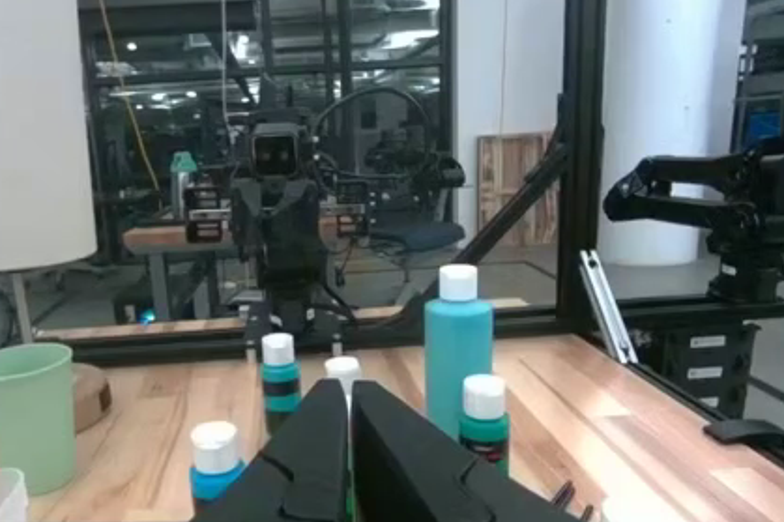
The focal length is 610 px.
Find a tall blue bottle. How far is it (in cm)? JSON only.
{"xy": [457, 313], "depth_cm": 43.5}
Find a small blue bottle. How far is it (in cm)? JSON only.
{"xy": [216, 470], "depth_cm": 35.0}
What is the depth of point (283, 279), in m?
0.760
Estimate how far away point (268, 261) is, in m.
0.726
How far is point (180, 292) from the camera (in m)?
2.362
